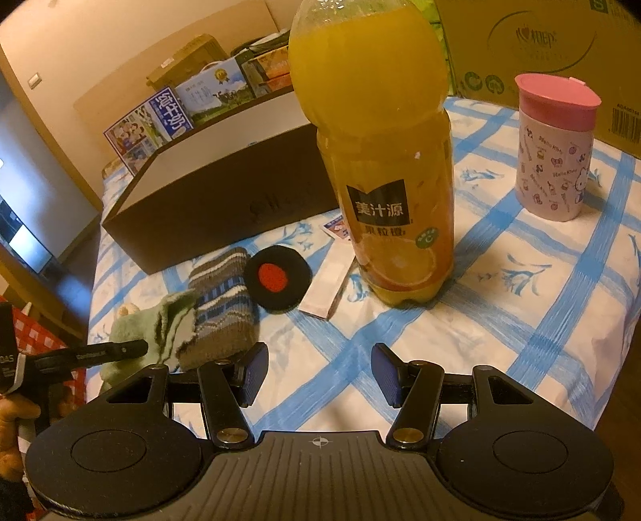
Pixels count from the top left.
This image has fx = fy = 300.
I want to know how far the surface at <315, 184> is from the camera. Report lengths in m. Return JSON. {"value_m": 0.337}
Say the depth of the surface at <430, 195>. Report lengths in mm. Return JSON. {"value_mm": 166}
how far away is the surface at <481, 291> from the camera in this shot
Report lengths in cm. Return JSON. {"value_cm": 23.2}
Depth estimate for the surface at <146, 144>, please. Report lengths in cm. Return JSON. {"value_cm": 82.8}
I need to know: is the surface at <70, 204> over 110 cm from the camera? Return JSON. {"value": true}
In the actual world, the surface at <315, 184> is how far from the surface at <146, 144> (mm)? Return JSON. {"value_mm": 843}
